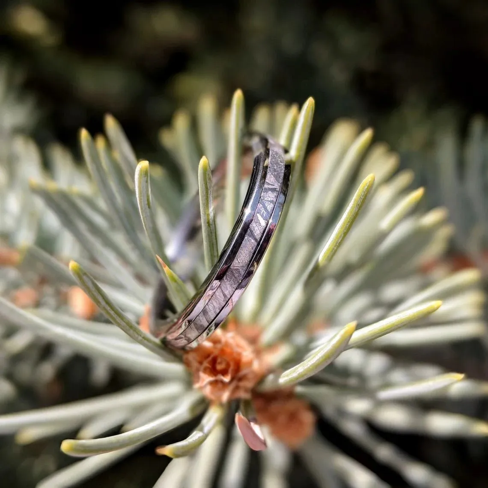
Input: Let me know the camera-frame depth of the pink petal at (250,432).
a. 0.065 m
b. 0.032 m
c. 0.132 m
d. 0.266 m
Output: a. 0.065 m
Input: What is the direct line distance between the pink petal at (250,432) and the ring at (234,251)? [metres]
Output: 0.016 m
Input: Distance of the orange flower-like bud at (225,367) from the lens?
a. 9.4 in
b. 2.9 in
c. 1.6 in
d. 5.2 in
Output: b. 2.9 in
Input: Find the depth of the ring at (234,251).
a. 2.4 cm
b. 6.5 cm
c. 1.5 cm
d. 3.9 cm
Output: b. 6.5 cm
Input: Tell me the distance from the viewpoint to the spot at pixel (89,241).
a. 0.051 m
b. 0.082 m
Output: b. 0.082 m
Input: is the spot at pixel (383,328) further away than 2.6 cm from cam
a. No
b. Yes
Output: b. Yes
